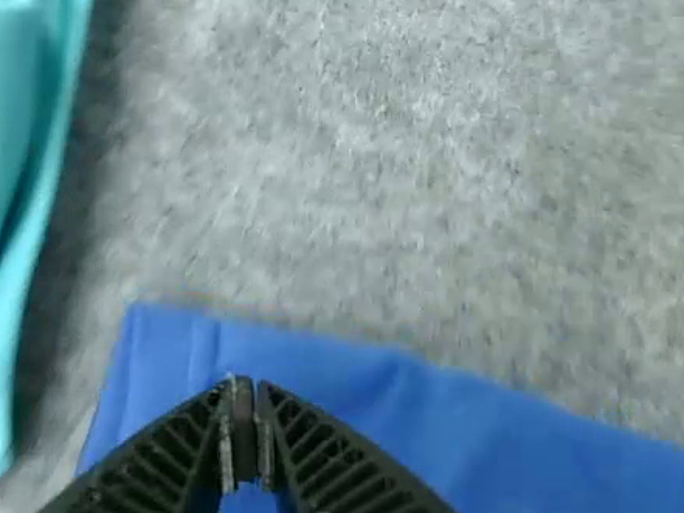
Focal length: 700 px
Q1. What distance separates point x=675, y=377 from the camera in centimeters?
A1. 17.9 cm.

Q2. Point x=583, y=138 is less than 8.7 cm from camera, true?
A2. Nope.

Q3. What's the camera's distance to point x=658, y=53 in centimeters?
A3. 17.8 cm.

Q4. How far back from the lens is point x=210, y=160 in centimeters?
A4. 16.0 cm.

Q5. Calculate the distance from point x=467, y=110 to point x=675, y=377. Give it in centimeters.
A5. 8.2 cm.

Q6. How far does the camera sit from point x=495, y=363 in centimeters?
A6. 17.1 cm.

